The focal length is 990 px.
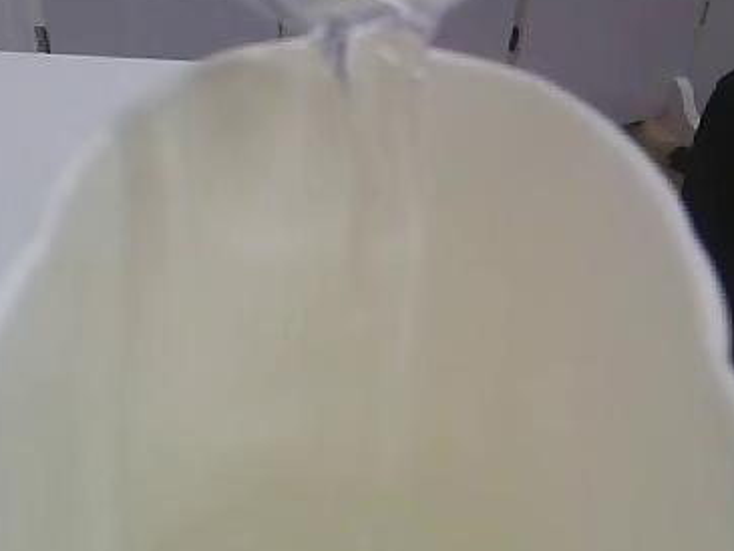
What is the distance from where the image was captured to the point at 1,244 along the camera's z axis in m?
0.373

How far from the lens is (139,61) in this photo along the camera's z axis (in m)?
0.517

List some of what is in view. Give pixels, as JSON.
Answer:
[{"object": "cup", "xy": [369, 431]}]

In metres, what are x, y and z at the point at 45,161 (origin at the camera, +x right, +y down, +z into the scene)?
(-0.141, -0.050, 0.426)

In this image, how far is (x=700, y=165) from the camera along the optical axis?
1.117 meters

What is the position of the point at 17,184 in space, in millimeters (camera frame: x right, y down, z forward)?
(-147, -38, 409)

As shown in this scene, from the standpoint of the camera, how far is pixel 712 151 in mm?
1088

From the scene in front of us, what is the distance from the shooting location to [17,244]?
373 millimetres

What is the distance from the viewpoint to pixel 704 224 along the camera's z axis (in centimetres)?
113.2

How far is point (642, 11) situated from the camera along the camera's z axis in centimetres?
185.3

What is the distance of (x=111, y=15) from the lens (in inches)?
60.65
